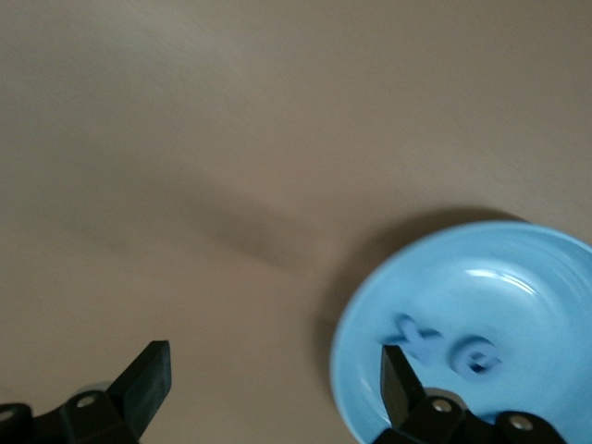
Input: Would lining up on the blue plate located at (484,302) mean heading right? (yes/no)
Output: Yes.
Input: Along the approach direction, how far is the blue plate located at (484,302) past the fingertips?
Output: Approx. 3.1 inches.
